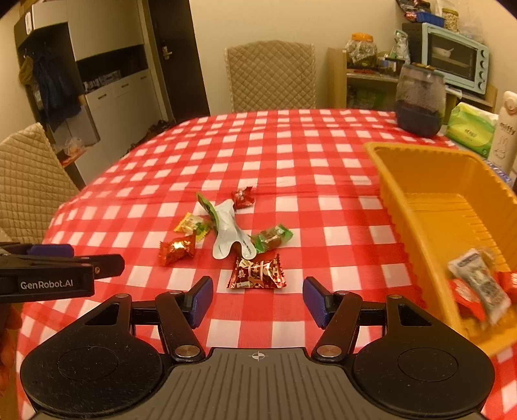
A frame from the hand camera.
For a grab at the centre of this view, which way would the grab be too far relative to the shiny red candy at (177,248), left or right?
right
Suppose the image is mirrored so that its left and right trade places. Is the orange tray at (420,207) then on the left or right side?
left
With the photo rotated by one half turn, is the shiny red candy at (177,248) to the right or left of the red-brown packet at (256,271)?
right
Which way should the orange tray at (420,207) slide to reach the nearer side edge of the photo, left or right?
right
